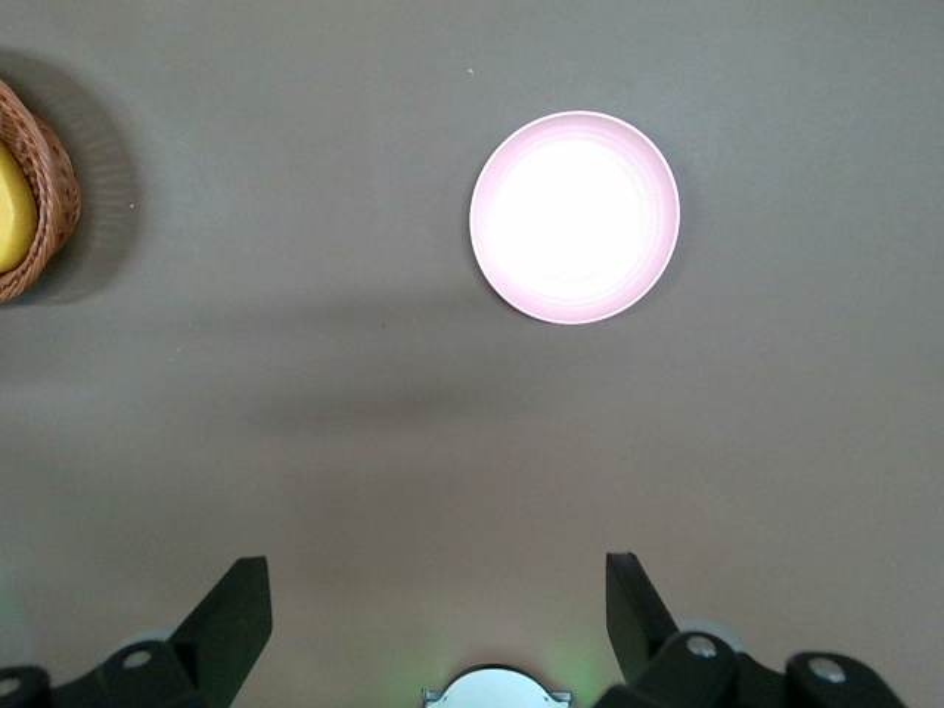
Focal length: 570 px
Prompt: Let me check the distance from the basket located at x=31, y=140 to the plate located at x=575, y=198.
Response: About 503 millimeters apart.

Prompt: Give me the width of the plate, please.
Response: Around 199 millimeters, I'd say.

